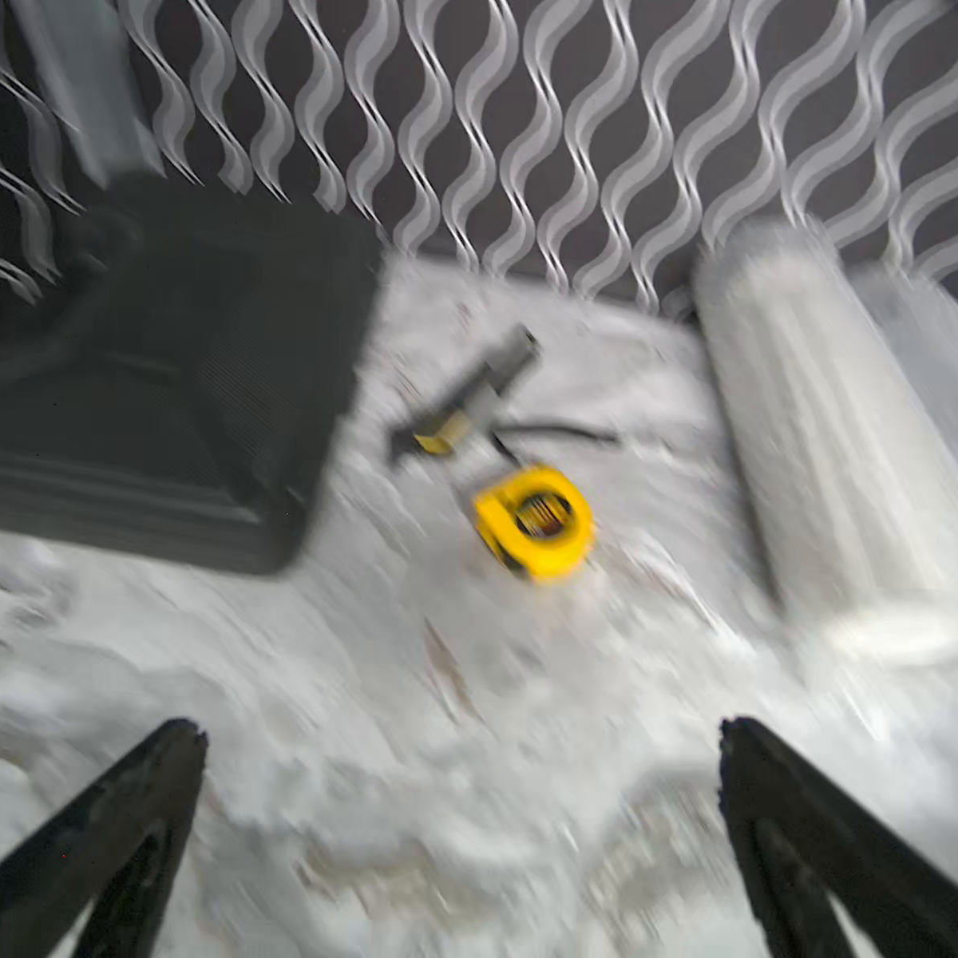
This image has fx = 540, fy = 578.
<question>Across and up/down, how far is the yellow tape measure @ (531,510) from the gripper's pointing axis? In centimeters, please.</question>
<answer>right: 3.7 centimeters; down: 7.2 centimeters</answer>
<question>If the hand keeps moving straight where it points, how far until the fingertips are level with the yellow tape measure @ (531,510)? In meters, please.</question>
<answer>0.193 meters</answer>
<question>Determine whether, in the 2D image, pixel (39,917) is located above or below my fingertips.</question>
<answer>below</answer>
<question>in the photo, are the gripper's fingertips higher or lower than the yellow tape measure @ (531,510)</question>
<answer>lower</answer>
